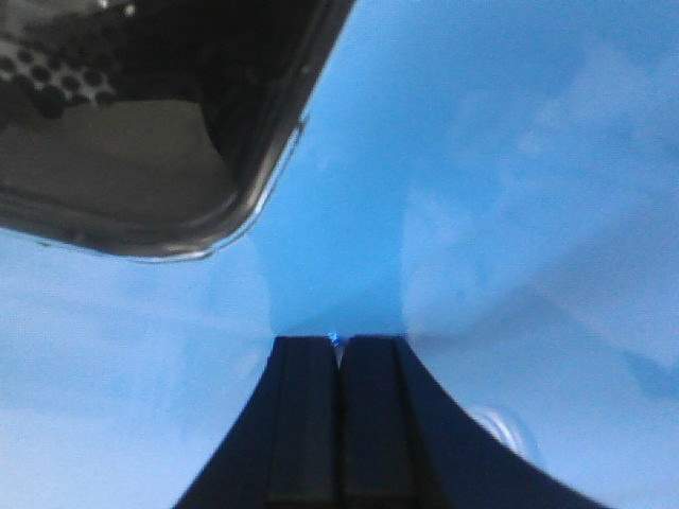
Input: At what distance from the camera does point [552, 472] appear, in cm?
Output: 13.1
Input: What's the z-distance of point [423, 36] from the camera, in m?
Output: 0.080
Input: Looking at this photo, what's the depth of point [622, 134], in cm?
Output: 8.9
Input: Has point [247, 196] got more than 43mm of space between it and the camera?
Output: yep
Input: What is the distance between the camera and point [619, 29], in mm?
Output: 80
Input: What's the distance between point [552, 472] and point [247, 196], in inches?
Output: 4.0
